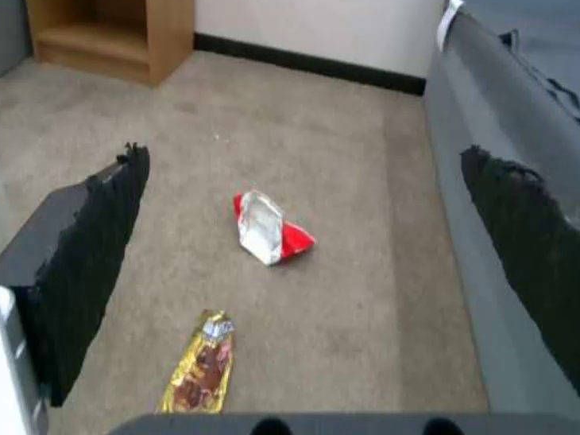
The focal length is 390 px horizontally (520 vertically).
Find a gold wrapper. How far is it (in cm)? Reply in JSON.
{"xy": [197, 389], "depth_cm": 49.2}
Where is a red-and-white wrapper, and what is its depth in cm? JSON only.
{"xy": [274, 239], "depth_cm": 67.3}
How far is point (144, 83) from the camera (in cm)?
115.7
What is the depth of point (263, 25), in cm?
134.9
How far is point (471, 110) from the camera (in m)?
0.685
